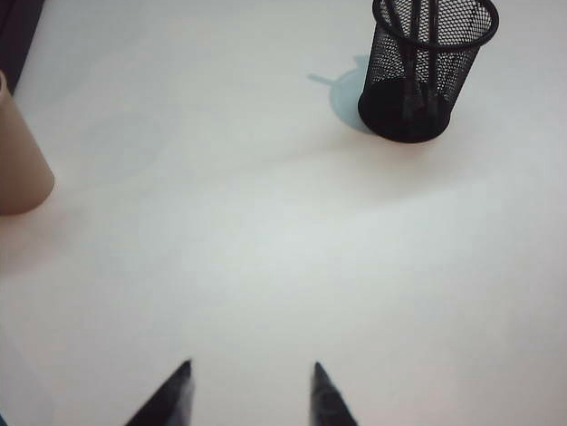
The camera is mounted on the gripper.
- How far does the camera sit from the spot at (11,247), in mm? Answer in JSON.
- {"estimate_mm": 305}
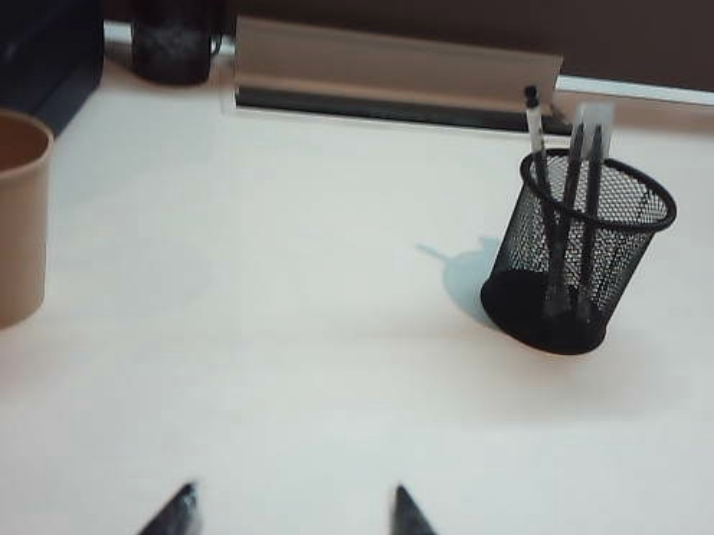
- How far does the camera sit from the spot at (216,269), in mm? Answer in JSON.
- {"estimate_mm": 414}
